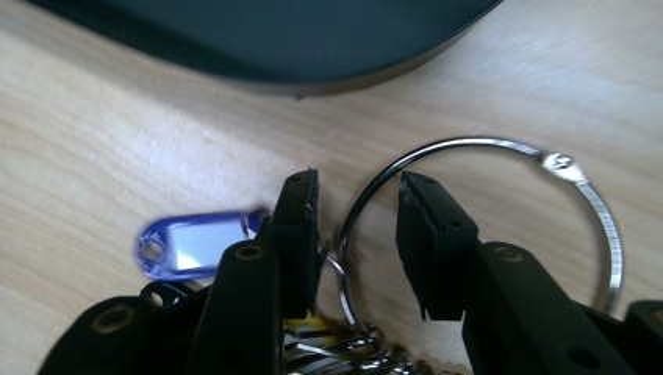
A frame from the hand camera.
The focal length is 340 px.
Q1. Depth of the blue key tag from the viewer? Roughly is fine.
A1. ~12 cm

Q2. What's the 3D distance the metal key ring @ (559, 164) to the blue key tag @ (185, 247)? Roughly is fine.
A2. ~12 cm

